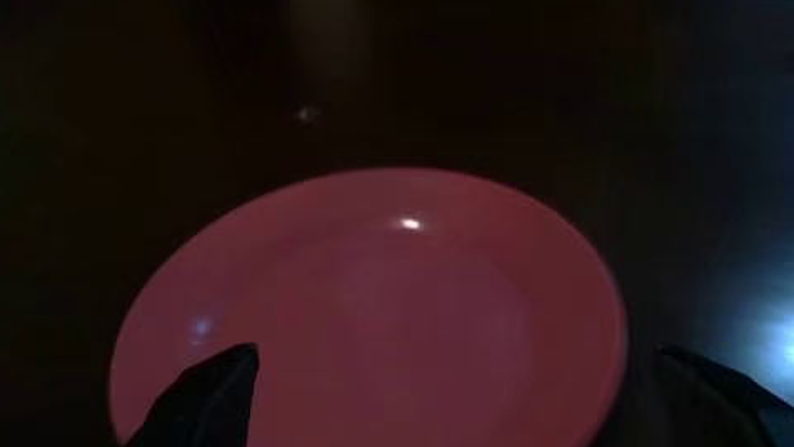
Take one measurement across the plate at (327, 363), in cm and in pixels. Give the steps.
Real size ≈ 18.2 cm
Endpoints: (112, 363), (624, 363)
Size in the image = 624 - 112 = 512 px
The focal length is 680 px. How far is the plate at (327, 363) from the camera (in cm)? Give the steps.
Distance from the camera = focal length × real size / size in the image = 680 × 18.2 / 512 = 24.2 cm
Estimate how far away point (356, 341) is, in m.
0.26
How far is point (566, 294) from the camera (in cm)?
25.4
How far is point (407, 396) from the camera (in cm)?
23.8
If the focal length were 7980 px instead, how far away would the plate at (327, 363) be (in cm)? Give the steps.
Distance from the camera = focal length × real size / size in the image = 7980 × 18.2 / 512 = 283.7 cm
